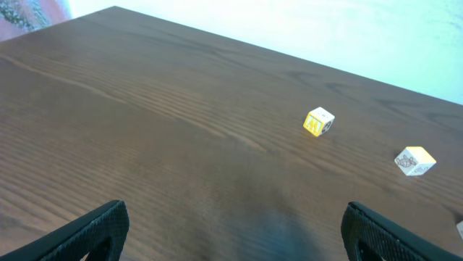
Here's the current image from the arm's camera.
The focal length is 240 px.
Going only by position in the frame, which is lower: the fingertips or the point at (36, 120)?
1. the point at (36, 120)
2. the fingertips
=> 2.
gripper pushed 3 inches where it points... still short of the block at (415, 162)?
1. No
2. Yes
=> 2.
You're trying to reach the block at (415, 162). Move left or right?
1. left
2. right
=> 2.
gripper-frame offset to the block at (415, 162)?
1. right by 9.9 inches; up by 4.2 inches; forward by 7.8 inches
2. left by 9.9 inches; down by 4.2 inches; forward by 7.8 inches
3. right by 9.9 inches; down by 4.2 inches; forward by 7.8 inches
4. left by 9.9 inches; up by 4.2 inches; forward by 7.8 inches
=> 3.
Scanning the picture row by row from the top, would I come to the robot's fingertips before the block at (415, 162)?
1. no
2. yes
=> 1.
